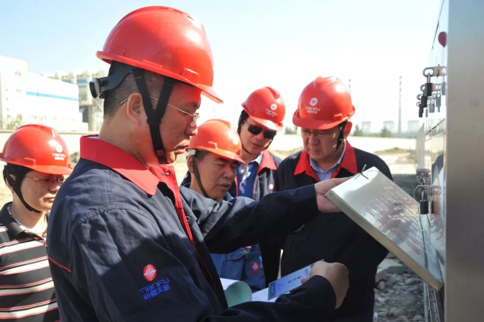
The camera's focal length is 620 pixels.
When you look at this photo, can you tell me which of the two, point (x=59, y=222) or the dark sunglasses @ (x=260, y=129), is positioned farther away from the camera that took it?
A: the dark sunglasses @ (x=260, y=129) B: point (x=59, y=222)
A
When you look at this photo, can you tell me which of the two, the eyeglasses @ (x=180, y=110) or point (x=11, y=276), is positioned farther away from the camera that took it?
A: the eyeglasses @ (x=180, y=110) B: point (x=11, y=276)
B
When you look at this photo, can you tell me which of the two, point (x=76, y=227) or the red hard hat @ (x=163, y=46), is positioned farther away from the camera that took it?
A: point (x=76, y=227) B: the red hard hat @ (x=163, y=46)
B
Can you tell how far point (x=149, y=50) is from the camera?
A: 125 cm B: 44 cm C: 26 cm D: 75 cm
A
